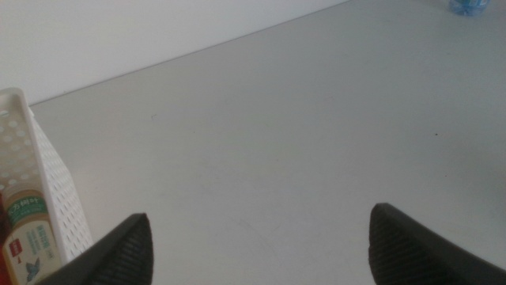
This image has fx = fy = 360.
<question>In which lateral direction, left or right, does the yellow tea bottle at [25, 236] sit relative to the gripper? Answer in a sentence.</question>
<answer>To center on the yellow tea bottle at [25, 236], the arm must translate left.</answer>
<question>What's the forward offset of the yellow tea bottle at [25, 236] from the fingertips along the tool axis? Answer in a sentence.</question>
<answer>The fingertips would come level with the yellow tea bottle at [25, 236] after a forward move of 20.9 cm.</answer>
